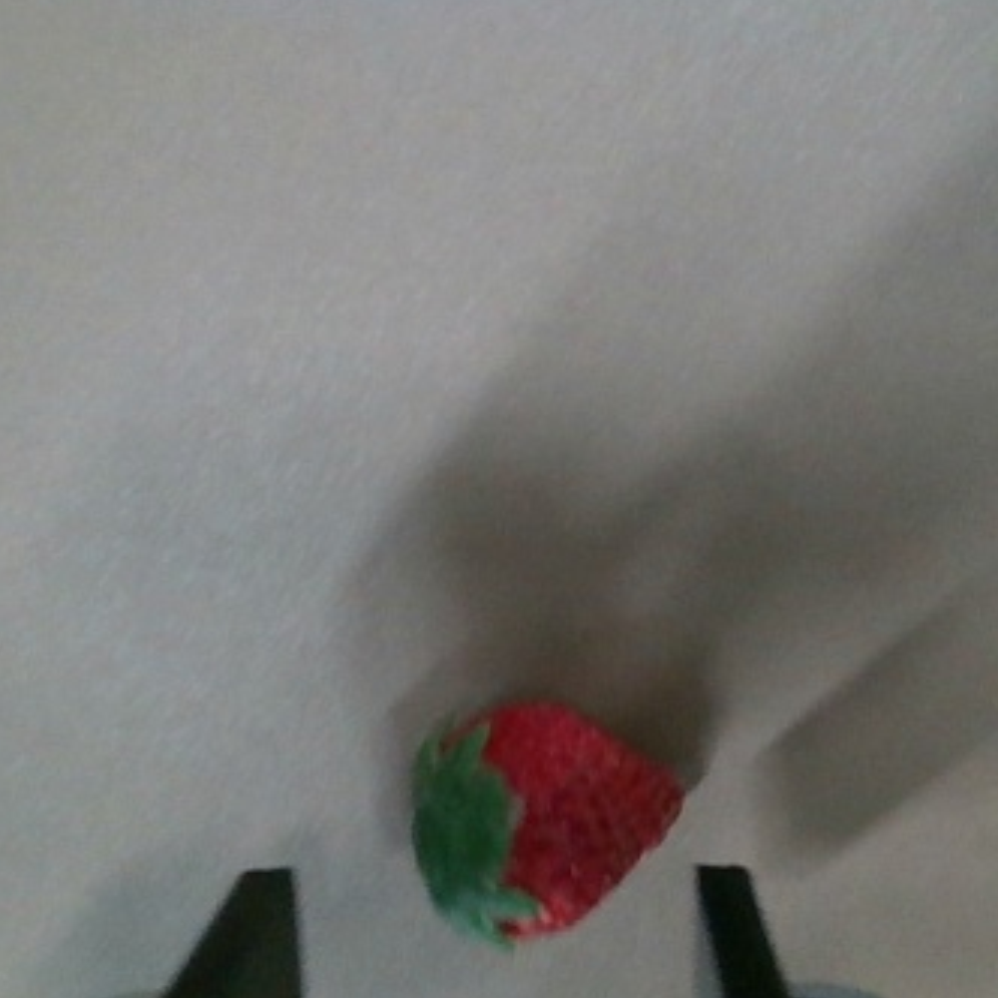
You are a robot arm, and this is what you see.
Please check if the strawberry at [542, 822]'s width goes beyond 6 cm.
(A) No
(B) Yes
(A)
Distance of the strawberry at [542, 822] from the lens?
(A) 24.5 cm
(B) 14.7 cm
(B)
